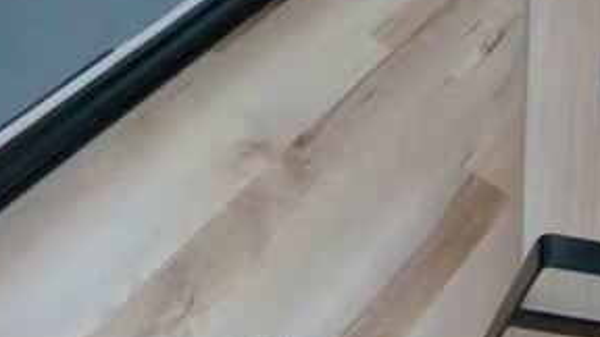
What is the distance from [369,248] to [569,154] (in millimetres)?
162

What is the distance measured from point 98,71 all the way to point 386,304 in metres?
0.227

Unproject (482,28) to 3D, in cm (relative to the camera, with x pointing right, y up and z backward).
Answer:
(13.5, 10.3, -49.9)

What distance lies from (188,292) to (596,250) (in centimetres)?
23.7

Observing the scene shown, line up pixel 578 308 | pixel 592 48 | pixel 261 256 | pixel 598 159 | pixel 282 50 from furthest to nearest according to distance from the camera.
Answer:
pixel 282 50, pixel 261 256, pixel 592 48, pixel 598 159, pixel 578 308

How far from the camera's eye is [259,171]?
1.362 ft

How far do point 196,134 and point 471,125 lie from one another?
17.6 cm

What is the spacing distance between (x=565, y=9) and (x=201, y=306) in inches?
9.10

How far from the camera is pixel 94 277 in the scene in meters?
0.369

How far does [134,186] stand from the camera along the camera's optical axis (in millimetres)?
405

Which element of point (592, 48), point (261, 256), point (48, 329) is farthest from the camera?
point (261, 256)

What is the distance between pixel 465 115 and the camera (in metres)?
0.448

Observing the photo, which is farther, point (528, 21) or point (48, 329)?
point (48, 329)

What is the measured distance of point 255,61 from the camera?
1.536ft

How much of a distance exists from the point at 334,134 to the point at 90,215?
15.2cm

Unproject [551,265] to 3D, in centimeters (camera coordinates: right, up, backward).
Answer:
(7.1, -2.7, -18.3)

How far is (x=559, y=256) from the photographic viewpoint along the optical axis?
183mm

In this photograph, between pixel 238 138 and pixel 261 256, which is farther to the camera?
pixel 238 138

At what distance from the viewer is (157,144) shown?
1.390 feet

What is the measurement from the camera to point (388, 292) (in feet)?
1.208

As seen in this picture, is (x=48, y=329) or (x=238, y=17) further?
(x=238, y=17)

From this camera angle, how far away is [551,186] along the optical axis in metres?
0.235

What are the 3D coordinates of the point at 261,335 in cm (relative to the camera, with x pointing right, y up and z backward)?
(-2.0, -8.8, -35.1)
